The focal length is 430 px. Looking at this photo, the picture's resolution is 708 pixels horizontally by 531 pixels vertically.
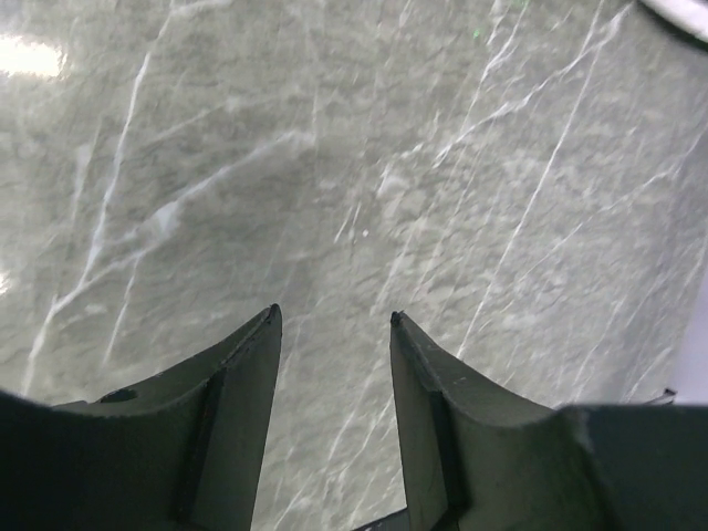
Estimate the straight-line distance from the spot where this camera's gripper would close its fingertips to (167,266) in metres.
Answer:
0.117

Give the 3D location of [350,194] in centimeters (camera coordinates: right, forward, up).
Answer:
(-0.1, 26.7, 4.6)

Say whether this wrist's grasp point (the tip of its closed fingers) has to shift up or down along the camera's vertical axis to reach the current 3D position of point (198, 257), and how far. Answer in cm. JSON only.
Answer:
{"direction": "up", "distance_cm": 2.4}

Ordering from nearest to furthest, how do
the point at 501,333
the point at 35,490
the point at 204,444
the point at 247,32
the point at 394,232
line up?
the point at 35,490
the point at 204,444
the point at 247,32
the point at 394,232
the point at 501,333

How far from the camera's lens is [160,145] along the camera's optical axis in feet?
0.672

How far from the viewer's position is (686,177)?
0.495 meters

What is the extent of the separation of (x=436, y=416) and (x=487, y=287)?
0.306 m

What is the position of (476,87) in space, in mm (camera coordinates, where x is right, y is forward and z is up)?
(85, 295, 124)

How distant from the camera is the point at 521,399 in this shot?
3.07 inches

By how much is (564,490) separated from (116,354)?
9.21 inches

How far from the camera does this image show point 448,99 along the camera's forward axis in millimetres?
286

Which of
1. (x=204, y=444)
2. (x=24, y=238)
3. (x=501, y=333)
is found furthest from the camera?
(x=501, y=333)

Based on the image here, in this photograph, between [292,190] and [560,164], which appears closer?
[292,190]

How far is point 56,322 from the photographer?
203mm

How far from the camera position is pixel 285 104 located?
231mm

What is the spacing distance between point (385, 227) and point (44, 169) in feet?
0.613

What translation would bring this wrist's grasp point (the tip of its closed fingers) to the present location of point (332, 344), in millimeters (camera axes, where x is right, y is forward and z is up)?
(-8, 144, -34)

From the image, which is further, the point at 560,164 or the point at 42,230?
the point at 560,164

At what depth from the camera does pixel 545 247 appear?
1.276 feet

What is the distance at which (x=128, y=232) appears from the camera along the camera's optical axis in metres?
0.208

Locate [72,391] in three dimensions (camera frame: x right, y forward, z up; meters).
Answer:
(-0.141, 0.215, -0.062)

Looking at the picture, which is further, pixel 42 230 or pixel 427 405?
pixel 42 230

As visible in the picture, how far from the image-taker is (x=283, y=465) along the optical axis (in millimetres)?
302

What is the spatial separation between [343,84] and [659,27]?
335 mm

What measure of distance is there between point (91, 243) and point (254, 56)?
12.1 centimetres

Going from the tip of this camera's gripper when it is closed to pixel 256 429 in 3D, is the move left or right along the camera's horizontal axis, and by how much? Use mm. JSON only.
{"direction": "left", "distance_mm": 19}

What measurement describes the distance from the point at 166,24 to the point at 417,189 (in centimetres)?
17.2
